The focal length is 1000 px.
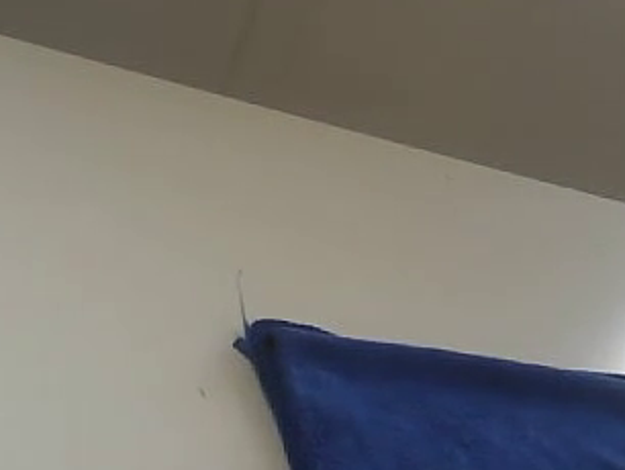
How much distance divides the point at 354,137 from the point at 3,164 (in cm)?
31.8

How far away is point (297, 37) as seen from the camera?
1.003m

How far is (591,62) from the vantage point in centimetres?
115.5

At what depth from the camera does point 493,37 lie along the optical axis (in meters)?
1.091

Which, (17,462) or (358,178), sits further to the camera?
(358,178)

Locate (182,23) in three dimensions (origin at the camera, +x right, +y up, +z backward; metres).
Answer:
(-0.121, 0.197, -0.945)

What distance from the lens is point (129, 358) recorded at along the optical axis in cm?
43.1

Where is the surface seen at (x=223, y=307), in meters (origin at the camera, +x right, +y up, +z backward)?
(-0.044, -0.036, -0.498)

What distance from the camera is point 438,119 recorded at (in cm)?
112.5

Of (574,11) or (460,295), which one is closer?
(460,295)

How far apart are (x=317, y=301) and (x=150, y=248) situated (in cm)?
9.4

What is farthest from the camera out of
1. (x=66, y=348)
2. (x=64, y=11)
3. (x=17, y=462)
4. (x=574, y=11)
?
(x=574, y=11)

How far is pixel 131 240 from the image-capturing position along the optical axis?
0.522m

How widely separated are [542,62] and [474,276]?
0.560m

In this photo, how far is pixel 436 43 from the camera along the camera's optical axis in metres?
1.070

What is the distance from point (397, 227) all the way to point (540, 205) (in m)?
0.186

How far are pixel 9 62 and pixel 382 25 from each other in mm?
465

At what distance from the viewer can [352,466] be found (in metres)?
0.413

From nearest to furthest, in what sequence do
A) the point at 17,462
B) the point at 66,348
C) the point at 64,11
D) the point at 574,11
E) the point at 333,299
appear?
1. the point at 17,462
2. the point at 66,348
3. the point at 333,299
4. the point at 64,11
5. the point at 574,11

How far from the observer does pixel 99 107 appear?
66.0cm

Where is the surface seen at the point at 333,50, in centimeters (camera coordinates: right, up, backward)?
(2.1, 18.6, -102.7)

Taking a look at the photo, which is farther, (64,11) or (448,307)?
(64,11)

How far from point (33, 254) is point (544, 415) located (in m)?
0.261
